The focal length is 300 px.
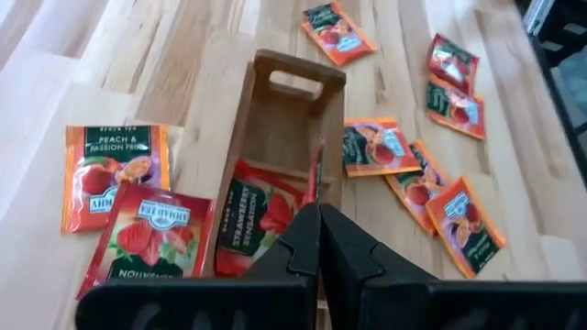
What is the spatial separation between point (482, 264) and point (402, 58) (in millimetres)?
236

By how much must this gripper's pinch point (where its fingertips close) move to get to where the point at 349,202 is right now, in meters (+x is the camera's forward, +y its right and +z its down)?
(0.144, 0.036, 0.010)

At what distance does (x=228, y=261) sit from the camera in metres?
0.160

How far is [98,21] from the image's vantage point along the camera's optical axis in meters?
0.255

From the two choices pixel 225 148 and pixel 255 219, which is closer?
pixel 255 219

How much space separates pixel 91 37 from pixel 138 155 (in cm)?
12.1

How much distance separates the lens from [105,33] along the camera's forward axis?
0.830ft

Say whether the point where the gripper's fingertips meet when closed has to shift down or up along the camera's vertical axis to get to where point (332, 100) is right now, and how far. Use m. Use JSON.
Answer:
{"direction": "up", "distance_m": 0.072}

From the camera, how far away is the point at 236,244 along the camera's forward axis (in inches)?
6.53

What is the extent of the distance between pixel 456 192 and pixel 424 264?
7.5 cm

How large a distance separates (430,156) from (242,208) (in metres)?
0.211

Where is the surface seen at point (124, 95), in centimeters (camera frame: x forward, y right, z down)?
(23.6, -13.7, -5.8)

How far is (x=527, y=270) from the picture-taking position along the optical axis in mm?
277

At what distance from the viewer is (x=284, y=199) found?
198mm

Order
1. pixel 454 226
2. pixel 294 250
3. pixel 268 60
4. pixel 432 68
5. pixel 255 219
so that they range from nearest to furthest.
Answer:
pixel 294 250, pixel 255 219, pixel 268 60, pixel 454 226, pixel 432 68

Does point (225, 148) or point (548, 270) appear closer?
point (225, 148)

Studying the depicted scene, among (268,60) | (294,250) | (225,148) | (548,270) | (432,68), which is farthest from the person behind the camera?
(432,68)

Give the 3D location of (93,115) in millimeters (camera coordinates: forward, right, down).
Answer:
(223, -153, -40)

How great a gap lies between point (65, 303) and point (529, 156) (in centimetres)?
45.2

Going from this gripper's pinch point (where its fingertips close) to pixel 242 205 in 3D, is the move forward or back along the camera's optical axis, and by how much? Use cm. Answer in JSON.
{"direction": "forward", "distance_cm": 6.6}

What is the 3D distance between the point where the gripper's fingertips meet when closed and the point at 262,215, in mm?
80

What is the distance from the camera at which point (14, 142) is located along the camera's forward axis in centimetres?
20.0

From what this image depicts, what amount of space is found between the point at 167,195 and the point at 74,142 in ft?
0.249

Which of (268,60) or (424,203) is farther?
(424,203)

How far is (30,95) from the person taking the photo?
0.706 feet

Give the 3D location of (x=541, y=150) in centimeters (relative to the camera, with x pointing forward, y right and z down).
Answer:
(35.3, 29.5, -2.0)

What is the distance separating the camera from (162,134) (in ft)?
0.749
